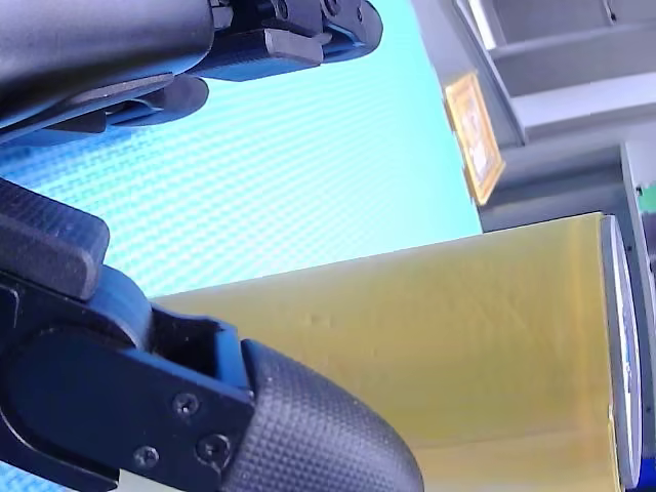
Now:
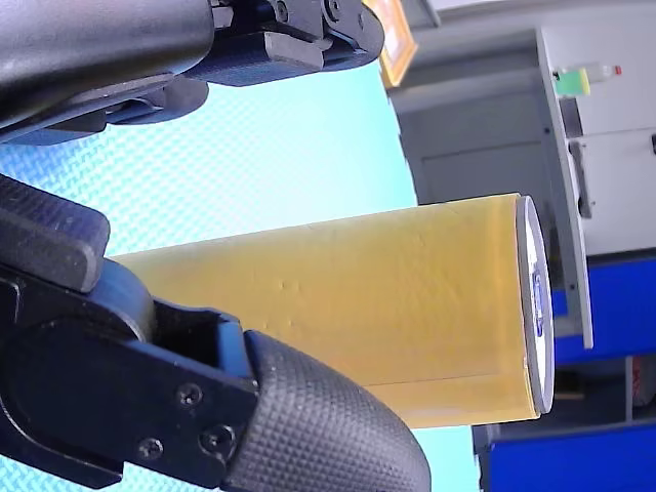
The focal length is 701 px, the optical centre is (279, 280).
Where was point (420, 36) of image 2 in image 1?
[508, 154]
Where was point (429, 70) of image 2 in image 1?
[517, 189]
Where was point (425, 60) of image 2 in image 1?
[513, 179]
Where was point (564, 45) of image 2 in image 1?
[646, 161]
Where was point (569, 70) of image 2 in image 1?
[651, 185]
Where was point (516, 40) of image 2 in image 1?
[600, 157]
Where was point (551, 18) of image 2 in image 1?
[636, 133]
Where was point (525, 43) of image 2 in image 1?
[609, 160]
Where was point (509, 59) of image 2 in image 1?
[594, 178]
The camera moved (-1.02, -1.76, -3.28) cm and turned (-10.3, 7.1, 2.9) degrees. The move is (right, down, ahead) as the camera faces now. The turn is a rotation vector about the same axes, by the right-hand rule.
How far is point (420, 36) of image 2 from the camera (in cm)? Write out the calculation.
In image 1: (508, 154)
Lens distortion: too large to triangulate
Depth ≈ 239.7 cm
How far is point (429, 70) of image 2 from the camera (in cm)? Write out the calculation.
In image 1: (517, 189)
Lens distortion: too large to triangulate
Depth ≈ 242.2 cm
